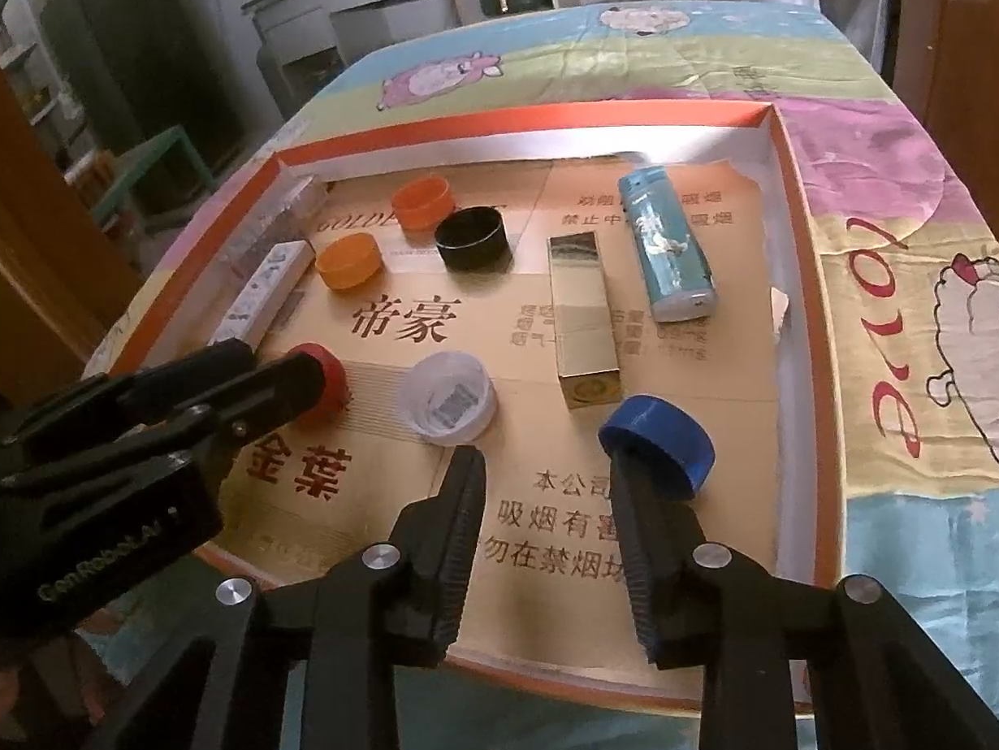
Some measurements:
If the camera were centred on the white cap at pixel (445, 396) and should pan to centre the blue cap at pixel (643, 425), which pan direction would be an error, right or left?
Left.
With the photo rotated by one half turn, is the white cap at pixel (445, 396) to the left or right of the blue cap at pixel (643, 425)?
Right.
